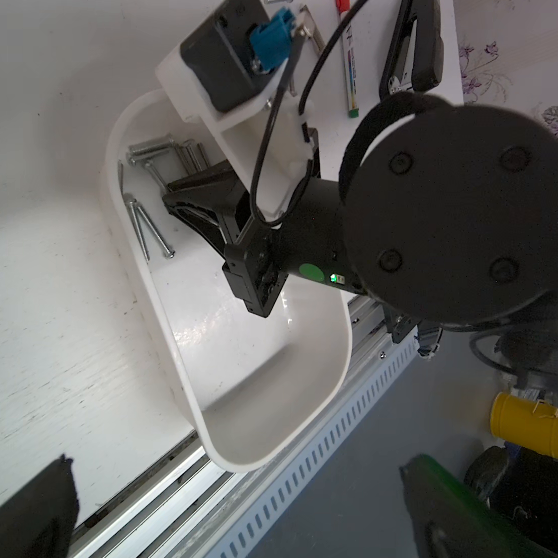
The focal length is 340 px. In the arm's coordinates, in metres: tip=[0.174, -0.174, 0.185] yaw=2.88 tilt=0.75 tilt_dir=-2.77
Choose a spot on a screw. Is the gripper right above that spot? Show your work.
Screw: at (399, 165)
Going straight down, the gripper lands at: (94, 348)
Gap right in the picture ≈ 0.052 m
Gap up in the picture ≈ 0.083 m
Picture right, in the arm's axes = (cos(yaw), sin(yaw)) = (cos(2.88), sin(2.88)) = (-0.966, 0.259)
Picture up, in the arm's axes = (-sin(yaw), cos(yaw)) = (-0.259, -0.966)
Move = gap right × picture right + gap up × picture up = 0.052 × (-0.966, 0.259) + 0.083 × (-0.259, -0.966) = (-0.072, -0.067) m
Target = tip + move = (0.174, -0.174) + (-0.072, -0.067) = (0.102, -0.241) m
Distance to move = √((-0.072)² + (-0.067)²) = 0.098 m
Lined up (within 0.02 m)? 0.098 ≥ 0.02, so no
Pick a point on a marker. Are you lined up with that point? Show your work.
Marker: at (349, 76)
Going straight down, the gripper lands at: (94, 348)
Gap right in the picture ≈ 0.265 m
Gap up in the picture ≈ 0.243 m
Picture right, in the arm's axes = (cos(yaw), sin(yaw)) = (cos(2.88), sin(2.88)) = (-0.966, 0.259)
Picture up, in the arm's axes = (-sin(yaw), cos(yaw)) = (-0.259, -0.966)
Move = gap right × picture right + gap up × picture up = 0.265 × (-0.966, 0.259) + 0.243 × (-0.259, -0.966) = (-0.319, -0.166) m
Target = tip + move = (0.174, -0.174) + (-0.319, -0.166) = (-0.145, -0.340) m
Distance to move = √((-0.319)² + (-0.166)²) = 0.360 m
Lined up (within 0.02 m)? 0.360 ≥ 0.02, so no
